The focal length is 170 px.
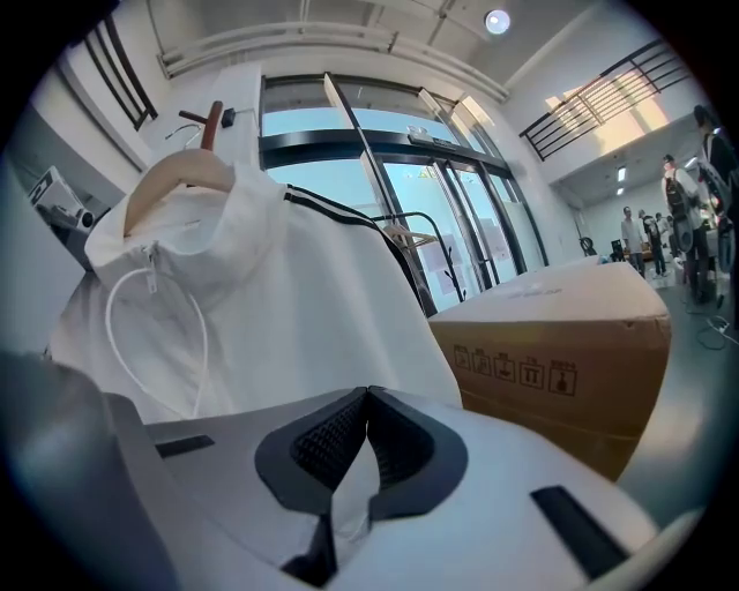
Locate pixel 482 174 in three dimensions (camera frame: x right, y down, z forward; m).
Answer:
(1.504, -1.689, 1.811)

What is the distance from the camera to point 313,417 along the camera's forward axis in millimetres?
69

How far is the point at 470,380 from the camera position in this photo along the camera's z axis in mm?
248

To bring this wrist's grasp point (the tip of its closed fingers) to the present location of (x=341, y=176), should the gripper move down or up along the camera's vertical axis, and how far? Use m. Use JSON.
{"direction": "up", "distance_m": 1.144}

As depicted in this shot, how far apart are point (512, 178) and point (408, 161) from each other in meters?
2.178

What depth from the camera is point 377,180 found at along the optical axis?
1273 mm

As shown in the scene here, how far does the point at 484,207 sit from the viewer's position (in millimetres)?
1747

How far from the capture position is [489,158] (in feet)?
6.219

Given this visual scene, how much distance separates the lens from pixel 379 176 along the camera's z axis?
126.8 centimetres

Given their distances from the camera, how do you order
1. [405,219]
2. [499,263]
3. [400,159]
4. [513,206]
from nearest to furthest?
[405,219]
[400,159]
[499,263]
[513,206]

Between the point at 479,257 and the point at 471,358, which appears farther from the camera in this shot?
the point at 479,257

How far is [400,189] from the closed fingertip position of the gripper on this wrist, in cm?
170.7

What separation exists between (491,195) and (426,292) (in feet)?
7.281

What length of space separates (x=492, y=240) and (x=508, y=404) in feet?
6.804

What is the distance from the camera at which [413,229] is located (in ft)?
4.279

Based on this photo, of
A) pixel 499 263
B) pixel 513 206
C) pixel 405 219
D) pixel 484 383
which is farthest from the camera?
pixel 513 206

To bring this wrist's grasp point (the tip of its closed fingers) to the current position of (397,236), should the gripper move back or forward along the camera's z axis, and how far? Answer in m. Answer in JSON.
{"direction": "forward", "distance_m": 0.766}

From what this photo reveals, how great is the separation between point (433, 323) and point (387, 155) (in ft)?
5.978

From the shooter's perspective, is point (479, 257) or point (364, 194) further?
point (479, 257)

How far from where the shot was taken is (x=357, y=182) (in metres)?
1.356

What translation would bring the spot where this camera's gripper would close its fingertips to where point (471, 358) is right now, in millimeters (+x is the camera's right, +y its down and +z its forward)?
(163, 38, 133)

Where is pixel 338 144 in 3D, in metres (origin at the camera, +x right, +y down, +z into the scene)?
(-0.285, -1.395, 1.246)

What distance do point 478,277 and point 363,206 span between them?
4.088 ft

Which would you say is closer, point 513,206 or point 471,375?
point 471,375

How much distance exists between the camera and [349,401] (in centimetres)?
8.8

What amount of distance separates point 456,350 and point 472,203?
82.49 inches

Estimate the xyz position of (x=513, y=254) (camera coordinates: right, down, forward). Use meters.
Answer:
(1.791, -0.570, 1.791)
